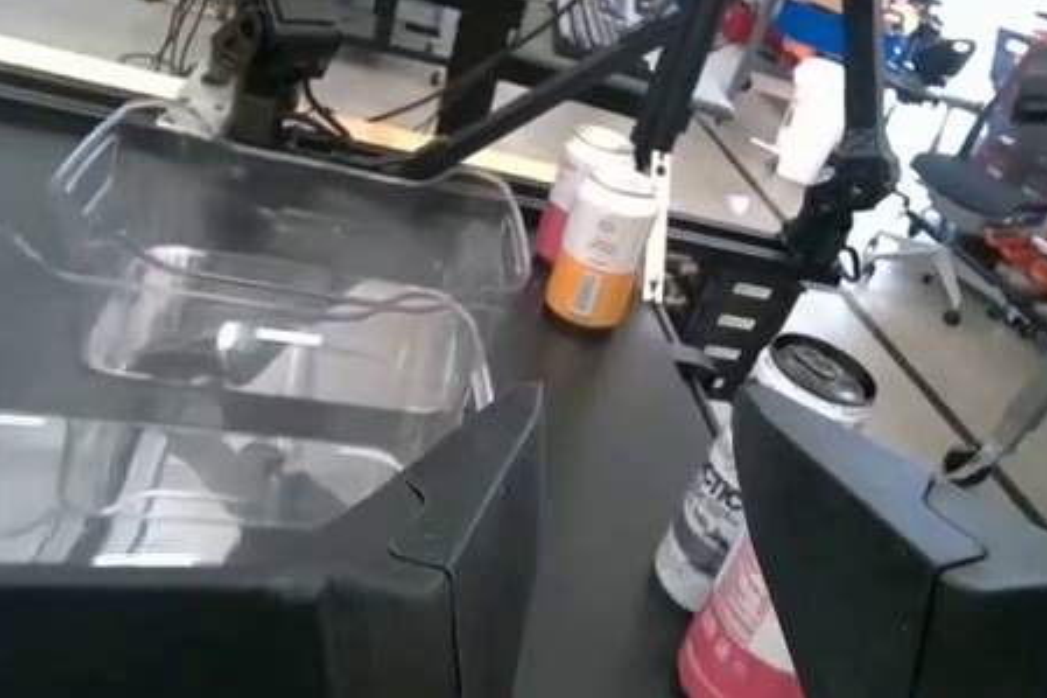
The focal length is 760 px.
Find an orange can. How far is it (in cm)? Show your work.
Pixel: (612, 215)
Edges: (580, 326), (628, 165)
Size in the image = sqrt((628 - 580)^2 + (326 - 165)^2) = 168 px
Real size: about 14.8 cm
Distance = focal length * real size / size in the image = 760 * 14.8 / 168 = 67.0 cm
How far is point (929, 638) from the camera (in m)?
0.062
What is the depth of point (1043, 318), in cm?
335.6
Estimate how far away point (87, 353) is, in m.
0.444
